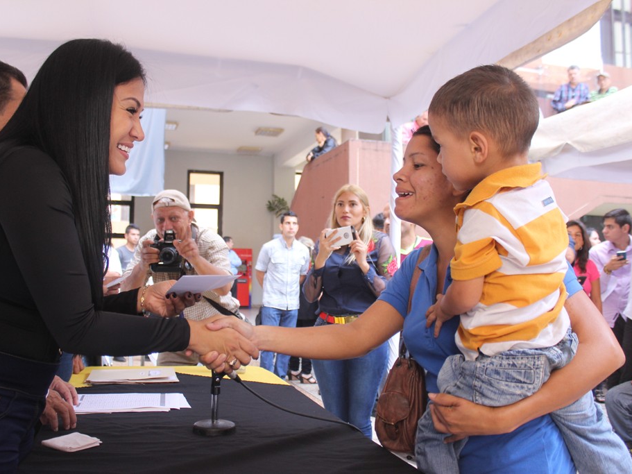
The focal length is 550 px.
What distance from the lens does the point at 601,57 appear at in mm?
13720

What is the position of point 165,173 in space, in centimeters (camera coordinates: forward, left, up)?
(1843, 505, 212)

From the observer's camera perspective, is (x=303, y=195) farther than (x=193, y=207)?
No

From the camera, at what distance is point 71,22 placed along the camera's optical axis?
333 cm

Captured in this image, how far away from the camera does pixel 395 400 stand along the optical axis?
4.65ft

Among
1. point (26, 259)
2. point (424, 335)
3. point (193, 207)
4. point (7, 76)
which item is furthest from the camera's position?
point (193, 207)

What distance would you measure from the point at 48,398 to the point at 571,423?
141 centimetres

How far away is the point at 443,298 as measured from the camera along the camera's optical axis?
130 centimetres

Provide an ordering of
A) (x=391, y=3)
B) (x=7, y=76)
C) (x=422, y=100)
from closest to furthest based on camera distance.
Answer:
(x=7, y=76) → (x=391, y=3) → (x=422, y=100)

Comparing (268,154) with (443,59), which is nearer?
(443,59)

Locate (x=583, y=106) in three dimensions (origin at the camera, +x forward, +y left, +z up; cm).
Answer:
(425, -204, 100)

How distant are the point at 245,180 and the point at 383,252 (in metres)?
15.8

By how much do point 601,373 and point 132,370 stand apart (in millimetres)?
1894

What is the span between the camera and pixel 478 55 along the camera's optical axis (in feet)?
10.1

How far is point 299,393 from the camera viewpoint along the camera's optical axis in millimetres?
2081

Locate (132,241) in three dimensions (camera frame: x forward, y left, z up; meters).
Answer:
(9.54, 3.18, -0.07)

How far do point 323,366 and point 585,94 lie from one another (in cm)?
860

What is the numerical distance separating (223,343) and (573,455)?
36.7 inches

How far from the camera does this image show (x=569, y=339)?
4.18 feet

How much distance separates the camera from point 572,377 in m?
1.24

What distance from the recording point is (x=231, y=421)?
1644mm

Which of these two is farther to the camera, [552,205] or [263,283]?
[263,283]

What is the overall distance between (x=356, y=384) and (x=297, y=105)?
2.02 m
